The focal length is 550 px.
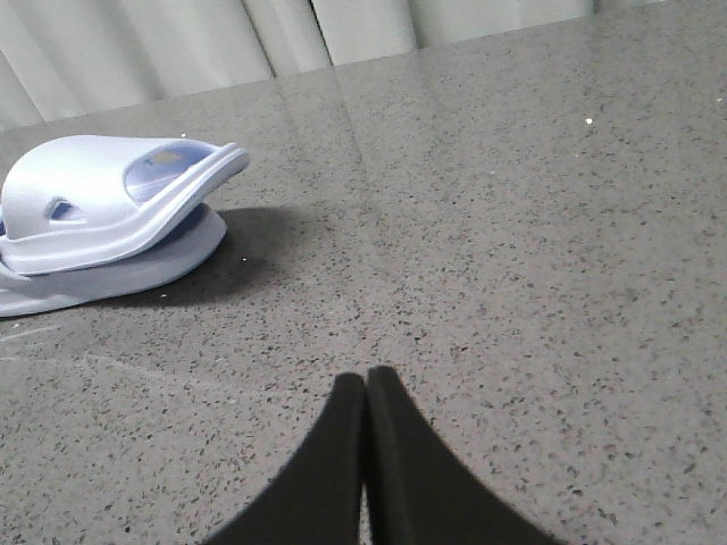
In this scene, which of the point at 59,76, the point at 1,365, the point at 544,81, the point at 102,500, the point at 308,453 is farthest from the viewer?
the point at 59,76

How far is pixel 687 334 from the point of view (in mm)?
215

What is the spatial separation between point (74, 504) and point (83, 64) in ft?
2.032

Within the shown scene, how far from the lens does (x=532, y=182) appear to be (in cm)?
32.6

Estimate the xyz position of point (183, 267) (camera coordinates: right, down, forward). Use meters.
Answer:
(-0.112, 0.004, 0.339)

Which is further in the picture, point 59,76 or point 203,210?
point 59,76

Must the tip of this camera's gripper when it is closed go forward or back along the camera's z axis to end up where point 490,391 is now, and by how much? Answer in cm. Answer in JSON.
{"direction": "forward", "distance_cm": 10.4}

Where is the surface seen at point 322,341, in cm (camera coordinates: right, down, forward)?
(-2.2, 3.9, 27.2)

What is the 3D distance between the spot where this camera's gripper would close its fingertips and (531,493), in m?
0.098

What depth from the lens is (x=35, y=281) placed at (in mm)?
346

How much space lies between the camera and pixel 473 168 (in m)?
0.357

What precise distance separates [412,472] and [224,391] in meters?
0.205

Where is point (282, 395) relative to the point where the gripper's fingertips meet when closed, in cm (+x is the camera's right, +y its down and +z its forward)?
(-3.9, 2.9, 13.4)

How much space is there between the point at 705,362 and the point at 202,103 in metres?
0.573

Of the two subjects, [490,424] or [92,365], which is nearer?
[490,424]

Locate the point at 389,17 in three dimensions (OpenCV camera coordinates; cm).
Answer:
(2.1, -24.3, 55.9)

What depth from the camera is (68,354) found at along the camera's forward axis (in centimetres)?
32.5

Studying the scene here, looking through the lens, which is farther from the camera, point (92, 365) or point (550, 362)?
point (92, 365)

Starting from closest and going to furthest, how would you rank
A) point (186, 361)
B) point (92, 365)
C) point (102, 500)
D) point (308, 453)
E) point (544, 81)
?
point (308, 453)
point (102, 500)
point (186, 361)
point (92, 365)
point (544, 81)

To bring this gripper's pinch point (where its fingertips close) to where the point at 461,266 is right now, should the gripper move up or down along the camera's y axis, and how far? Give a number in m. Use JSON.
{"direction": "up", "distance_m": 0.029}

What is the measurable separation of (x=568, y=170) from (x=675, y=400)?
0.163 meters

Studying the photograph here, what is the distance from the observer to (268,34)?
611 millimetres

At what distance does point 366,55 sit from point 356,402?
1.799 feet

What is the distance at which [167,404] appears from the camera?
26.8cm

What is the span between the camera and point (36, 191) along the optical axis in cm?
30.3

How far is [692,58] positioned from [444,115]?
17.2 cm

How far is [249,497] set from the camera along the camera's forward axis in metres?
0.215
